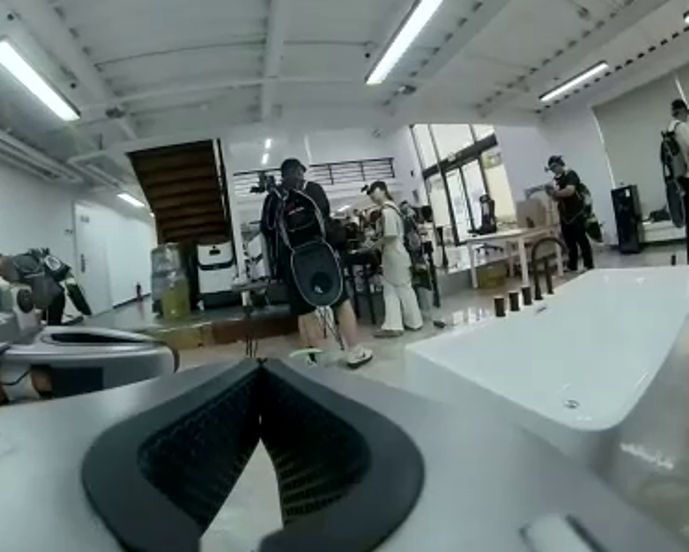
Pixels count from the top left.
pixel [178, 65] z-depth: 1.77 meters.
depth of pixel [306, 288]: 1.94 meters.
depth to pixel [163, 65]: 1.69 meters.
